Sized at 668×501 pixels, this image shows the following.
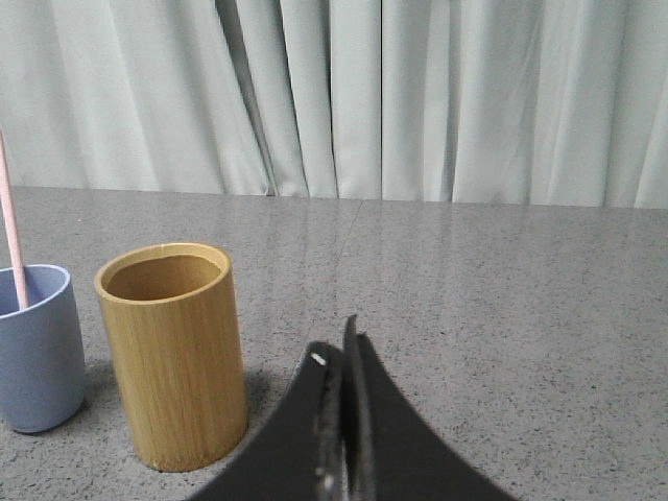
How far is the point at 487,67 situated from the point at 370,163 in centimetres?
21.2

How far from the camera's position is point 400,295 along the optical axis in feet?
1.76

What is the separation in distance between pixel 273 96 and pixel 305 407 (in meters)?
0.73

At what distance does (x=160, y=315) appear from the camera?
291 mm

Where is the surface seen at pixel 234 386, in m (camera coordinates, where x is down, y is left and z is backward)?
(0.099, 0.064, -0.343)

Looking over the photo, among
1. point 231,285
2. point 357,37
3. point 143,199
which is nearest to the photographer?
point 231,285

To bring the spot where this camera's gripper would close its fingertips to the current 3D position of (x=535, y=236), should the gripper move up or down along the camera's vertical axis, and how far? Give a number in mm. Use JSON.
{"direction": "up", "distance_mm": 35}

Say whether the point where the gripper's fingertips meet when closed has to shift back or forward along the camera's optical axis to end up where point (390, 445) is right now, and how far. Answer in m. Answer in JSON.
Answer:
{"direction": "back", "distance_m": 0.043}

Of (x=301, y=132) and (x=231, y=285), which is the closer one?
(x=231, y=285)

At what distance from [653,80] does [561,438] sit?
1.782 feet

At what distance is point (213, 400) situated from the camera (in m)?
0.33

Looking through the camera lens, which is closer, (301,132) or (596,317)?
(596,317)

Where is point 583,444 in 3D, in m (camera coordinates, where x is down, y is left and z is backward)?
(0.139, -0.172, -0.352)

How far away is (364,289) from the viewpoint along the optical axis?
21.78 inches

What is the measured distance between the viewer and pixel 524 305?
0.51 metres

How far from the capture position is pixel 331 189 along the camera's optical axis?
820mm

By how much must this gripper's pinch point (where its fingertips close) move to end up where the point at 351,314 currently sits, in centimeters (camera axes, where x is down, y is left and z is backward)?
(4.3, -1.7, -39.2)

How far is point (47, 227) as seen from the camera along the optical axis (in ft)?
2.45

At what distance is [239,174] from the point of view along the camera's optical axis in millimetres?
847

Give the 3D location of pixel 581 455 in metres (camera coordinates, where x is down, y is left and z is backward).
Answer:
(0.143, -0.166, -0.343)

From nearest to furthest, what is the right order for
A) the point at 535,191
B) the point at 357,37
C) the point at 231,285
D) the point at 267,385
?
the point at 231,285 → the point at 267,385 → the point at 357,37 → the point at 535,191

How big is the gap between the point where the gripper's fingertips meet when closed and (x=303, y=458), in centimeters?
4.7

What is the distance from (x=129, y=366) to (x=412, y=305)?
29.4 cm

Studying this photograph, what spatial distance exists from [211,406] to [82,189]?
27.63 inches

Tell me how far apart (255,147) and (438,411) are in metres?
0.54

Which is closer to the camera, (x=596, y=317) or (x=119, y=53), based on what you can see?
(x=596, y=317)

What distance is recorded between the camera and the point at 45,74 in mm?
833
